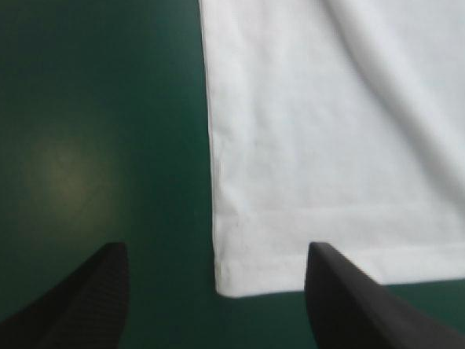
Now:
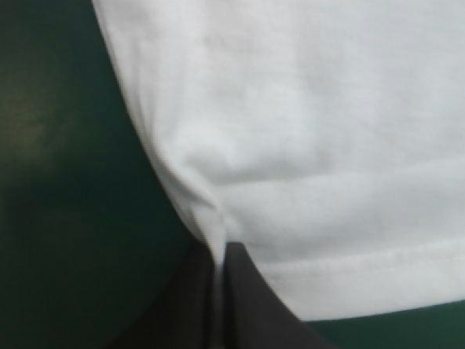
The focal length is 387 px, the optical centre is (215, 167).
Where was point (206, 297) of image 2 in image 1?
on the gripper
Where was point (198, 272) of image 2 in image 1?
on the gripper
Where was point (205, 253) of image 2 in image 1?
on the gripper
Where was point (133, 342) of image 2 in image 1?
on the gripper
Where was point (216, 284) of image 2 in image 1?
on the gripper
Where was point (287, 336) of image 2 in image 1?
on the gripper
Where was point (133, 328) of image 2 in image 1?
on the gripper
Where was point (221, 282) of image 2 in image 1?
on the gripper
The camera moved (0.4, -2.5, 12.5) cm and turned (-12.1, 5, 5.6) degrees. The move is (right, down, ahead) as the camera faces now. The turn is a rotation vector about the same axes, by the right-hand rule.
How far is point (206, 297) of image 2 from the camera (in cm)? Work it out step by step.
Same point in image 1: it moves with the camera, so can't triangulate
Depth by eye ~ 9.4 cm
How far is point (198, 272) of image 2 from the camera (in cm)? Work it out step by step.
Same point in image 1: it moves with the camera, so can't triangulate
Depth by eye ~ 9.5 cm
